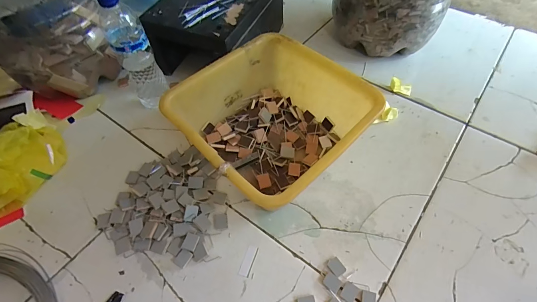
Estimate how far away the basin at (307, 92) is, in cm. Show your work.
Opposite edges: (214, 167), (325, 56)
Physical span ≈ 26.8 cm
Span in the image = √((325 − 214)² + (167 − 56)²) = 157 px
Focal length ≈ 300 px
Depth = focal length × physical span / span in the image = 300 × 26.8 / 157 = 51.2 cm
